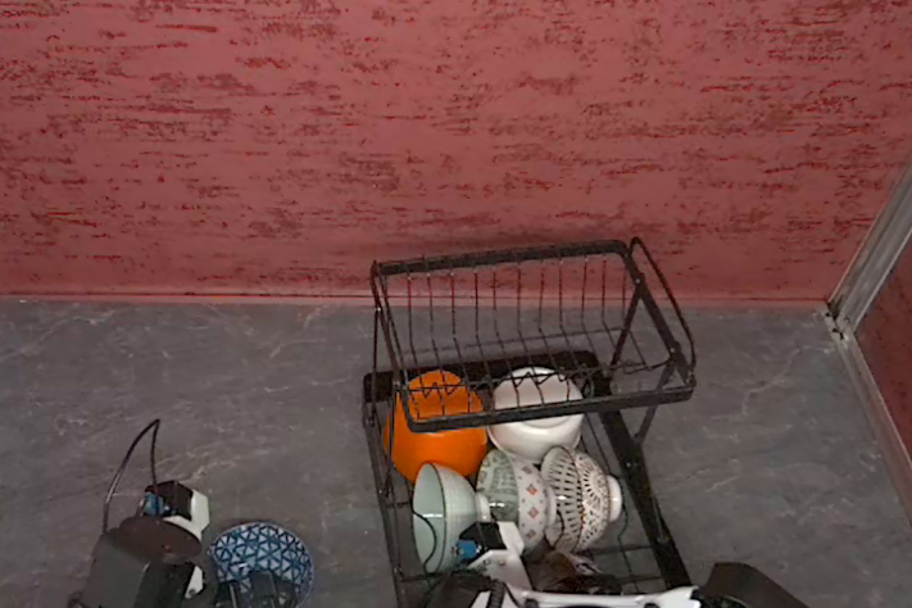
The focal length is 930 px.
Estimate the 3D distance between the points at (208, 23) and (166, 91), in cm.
10.1
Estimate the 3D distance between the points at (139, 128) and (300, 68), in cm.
20.5
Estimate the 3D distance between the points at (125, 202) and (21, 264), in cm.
19.3
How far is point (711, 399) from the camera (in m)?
1.141
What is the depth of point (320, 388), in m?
1.155
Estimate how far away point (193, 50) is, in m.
0.984
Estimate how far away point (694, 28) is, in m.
0.967
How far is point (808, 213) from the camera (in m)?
1.167
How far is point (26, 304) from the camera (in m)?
1.238
